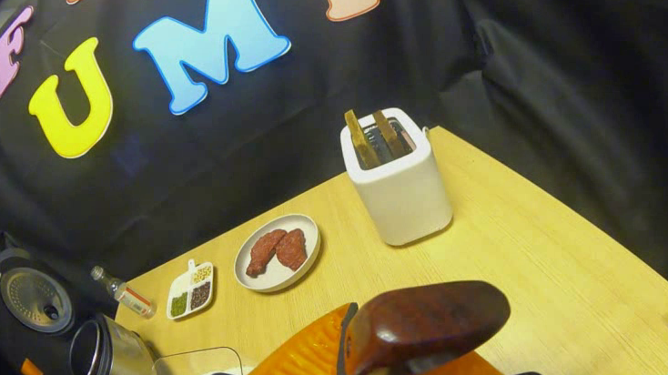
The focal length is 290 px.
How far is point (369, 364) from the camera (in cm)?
6.5
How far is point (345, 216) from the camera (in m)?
0.574
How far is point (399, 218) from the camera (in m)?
0.407
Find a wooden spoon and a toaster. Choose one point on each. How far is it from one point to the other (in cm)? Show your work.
Wooden spoon: at (421, 329), depth ≈ 5.7 cm
Toaster: at (397, 179), depth ≈ 36.4 cm
Gap across the image ≈ 4.8 cm
Depth gap = 36.4 − 5.7 = 30.7 cm
Distance = √(gap across the image² + depth gap²) = √(4.8² + 30.7²) = 31.1 cm
